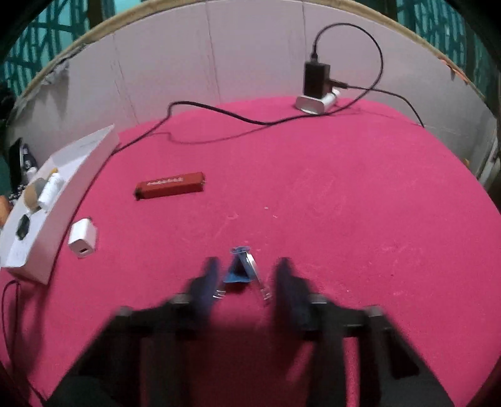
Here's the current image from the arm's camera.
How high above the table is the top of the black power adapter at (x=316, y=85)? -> Its top is 93 millimetres up.
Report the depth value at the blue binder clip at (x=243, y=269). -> Around 114 millimetres.
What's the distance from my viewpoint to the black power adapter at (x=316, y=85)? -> The depth is 263 millimetres.
